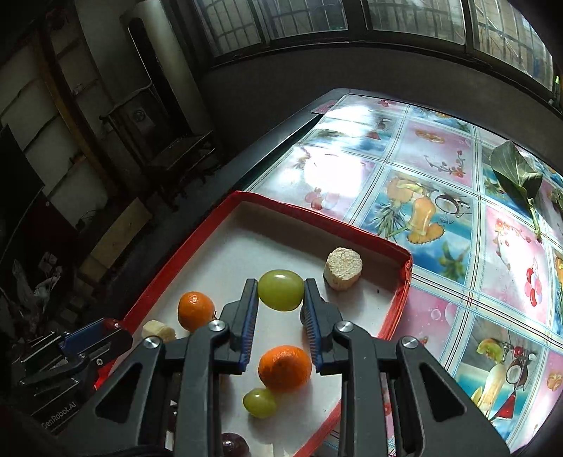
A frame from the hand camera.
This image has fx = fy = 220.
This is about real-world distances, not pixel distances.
Going straight from the spot at pixel (x=123, y=298) to the spot at pixel (x=323, y=383) covers 9.6 in.
Comparing the spot at pixel (x=268, y=412) with the spot at pixel (x=123, y=298), the object at greater depth is the spot at pixel (x=123, y=298).
The camera is separated from the spot at pixel (x=323, y=383) by 5.0 in.
Along the camera's viewing axis, the spot at pixel (x=222, y=250) is 8.9 in out.
From the viewpoint of this photo, the spot at pixel (x=250, y=236) is 8.9 in away.
From the lens, the spot at pixel (x=417, y=252) is about 6.8 in away.
The camera sees the spot at pixel (x=415, y=275) at a depth of 6.3 in.
